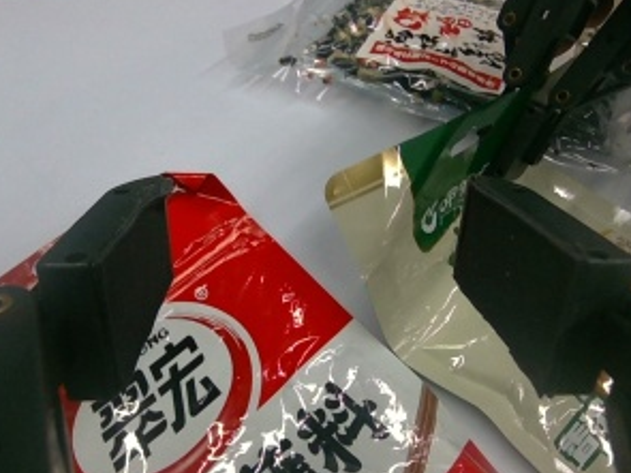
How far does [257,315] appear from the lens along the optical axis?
7.19 inches

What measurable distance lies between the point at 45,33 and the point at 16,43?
0.021 metres

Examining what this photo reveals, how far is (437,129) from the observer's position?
16.7 cm

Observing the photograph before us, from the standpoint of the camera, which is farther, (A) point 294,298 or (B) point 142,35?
(B) point 142,35

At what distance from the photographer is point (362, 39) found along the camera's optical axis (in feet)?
0.951

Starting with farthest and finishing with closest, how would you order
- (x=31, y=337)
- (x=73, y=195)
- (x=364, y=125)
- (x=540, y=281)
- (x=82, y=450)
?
(x=364, y=125) → (x=73, y=195) → (x=82, y=450) → (x=540, y=281) → (x=31, y=337)

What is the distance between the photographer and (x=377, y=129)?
0.862 feet

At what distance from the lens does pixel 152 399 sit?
0.526 feet

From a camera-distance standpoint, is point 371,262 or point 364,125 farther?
point 364,125

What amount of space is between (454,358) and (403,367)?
0.023 m

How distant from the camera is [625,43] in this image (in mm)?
168

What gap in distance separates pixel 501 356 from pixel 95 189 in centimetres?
19.7

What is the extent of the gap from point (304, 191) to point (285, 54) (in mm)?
101

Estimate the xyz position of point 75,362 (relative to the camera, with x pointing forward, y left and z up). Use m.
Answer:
(0.076, 0.040, -0.021)

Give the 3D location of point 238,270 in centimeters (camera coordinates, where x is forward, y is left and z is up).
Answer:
(19.0, 3.2, -1.4)

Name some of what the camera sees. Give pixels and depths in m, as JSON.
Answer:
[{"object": "red pouch", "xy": [262, 326], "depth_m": 0.181}]

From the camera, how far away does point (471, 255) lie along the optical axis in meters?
0.107

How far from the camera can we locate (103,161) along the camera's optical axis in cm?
23.4
